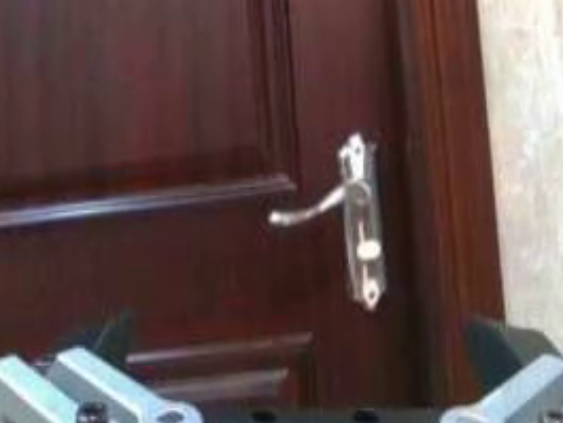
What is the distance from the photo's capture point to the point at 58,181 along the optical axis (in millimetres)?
804

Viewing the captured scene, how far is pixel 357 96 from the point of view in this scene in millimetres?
791

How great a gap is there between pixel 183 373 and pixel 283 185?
0.195 meters

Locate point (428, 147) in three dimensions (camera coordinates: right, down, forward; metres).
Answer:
(0.146, -0.049, 0.690)

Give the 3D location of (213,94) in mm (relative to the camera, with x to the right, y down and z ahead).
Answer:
(-77, -103, 798)

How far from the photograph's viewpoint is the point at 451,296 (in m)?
0.687

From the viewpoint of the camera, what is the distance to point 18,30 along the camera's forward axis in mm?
801

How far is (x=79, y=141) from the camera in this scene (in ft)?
2.633

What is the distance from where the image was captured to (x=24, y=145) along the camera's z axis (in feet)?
2.637

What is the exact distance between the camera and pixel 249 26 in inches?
31.28

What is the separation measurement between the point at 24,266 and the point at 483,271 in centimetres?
50.7

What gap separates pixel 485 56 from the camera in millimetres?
693

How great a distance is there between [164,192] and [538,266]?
405mm

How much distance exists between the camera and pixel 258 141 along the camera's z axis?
79.7 cm

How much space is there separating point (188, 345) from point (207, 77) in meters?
0.230

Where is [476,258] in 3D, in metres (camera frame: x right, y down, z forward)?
(0.190, 0.032, 0.683)

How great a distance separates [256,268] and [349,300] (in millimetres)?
109
